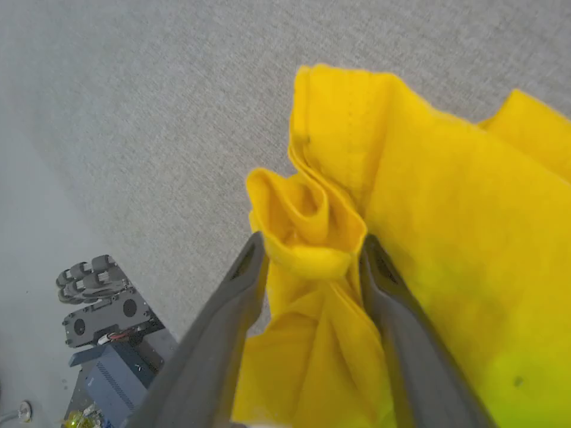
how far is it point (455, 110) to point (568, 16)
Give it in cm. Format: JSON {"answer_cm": 5}
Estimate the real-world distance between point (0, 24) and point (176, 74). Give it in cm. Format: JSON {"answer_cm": 21}
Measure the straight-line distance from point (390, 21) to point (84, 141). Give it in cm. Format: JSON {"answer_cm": 18}
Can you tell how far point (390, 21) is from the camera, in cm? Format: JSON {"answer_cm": 11}
